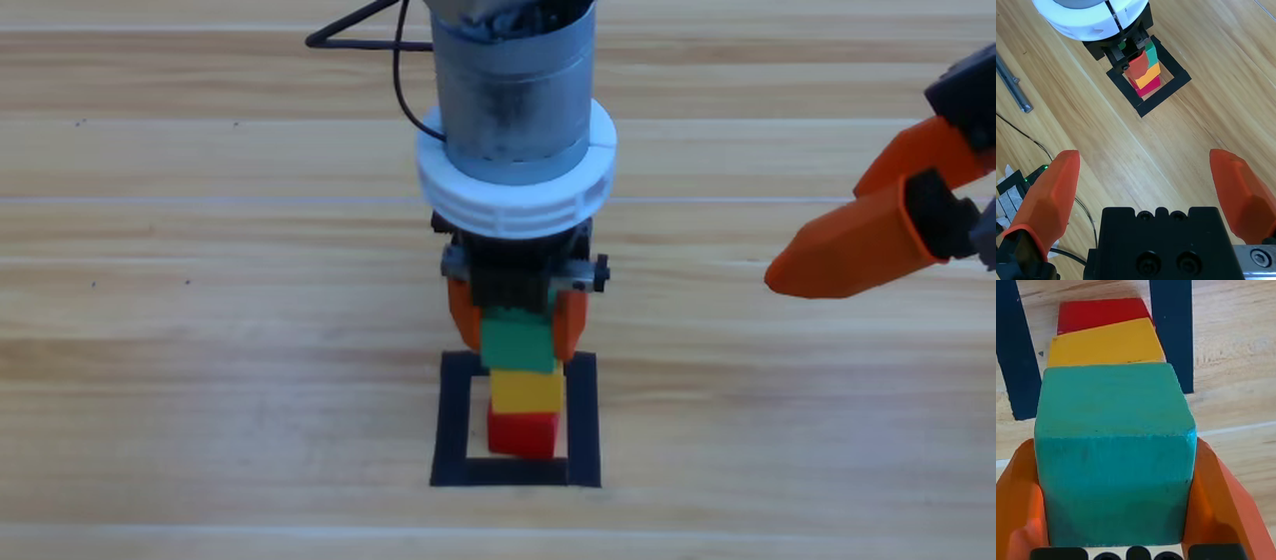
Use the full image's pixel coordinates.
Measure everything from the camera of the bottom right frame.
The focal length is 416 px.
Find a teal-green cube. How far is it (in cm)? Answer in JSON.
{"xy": [1113, 458], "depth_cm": 10.7}
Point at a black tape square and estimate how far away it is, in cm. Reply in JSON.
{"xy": [1007, 299], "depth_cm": 20.0}
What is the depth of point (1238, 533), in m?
0.093
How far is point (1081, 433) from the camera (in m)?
0.105
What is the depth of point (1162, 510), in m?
0.117
